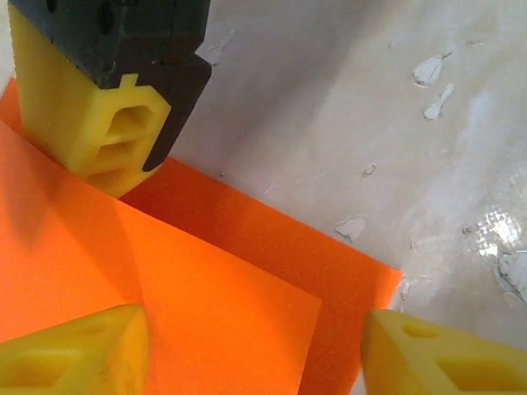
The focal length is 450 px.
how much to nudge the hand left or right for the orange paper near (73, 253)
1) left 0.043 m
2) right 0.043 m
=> 1
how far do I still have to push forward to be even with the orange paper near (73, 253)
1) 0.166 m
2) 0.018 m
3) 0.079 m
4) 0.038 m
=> 2
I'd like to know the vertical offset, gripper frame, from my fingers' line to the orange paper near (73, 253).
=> Up 0.006 m
